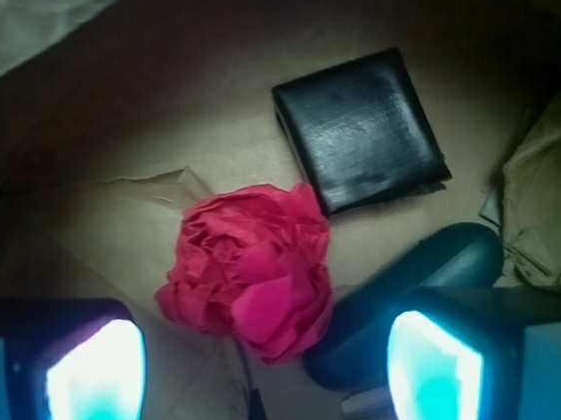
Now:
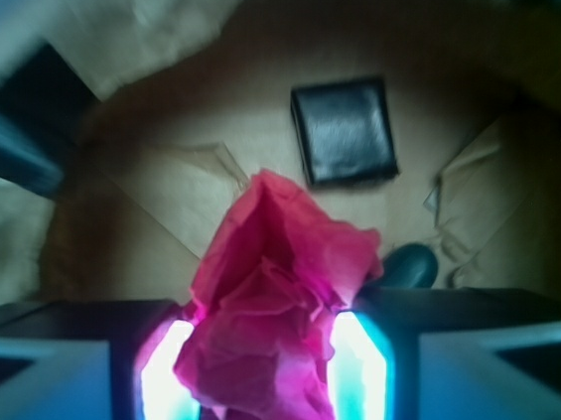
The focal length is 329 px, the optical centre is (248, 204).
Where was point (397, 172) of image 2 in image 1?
[448, 176]
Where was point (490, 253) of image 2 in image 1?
out of view
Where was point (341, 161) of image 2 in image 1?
[362, 175]
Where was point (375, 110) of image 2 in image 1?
[398, 96]
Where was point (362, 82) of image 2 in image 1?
[371, 59]
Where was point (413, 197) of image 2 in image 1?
[465, 209]
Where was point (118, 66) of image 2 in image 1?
out of view
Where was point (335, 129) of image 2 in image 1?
[344, 131]
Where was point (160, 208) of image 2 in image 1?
[115, 267]
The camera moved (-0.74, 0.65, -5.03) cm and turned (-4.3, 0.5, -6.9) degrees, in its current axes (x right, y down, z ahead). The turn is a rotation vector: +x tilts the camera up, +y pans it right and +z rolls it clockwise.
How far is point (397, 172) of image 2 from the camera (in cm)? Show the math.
Match in image 1: (448, 176)
Lens distortion: too large to triangulate
Depth ≈ 15.2 cm
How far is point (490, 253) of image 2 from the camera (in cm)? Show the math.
Match in image 1: out of view, so can't triangulate
Depth ≈ 16.3 cm
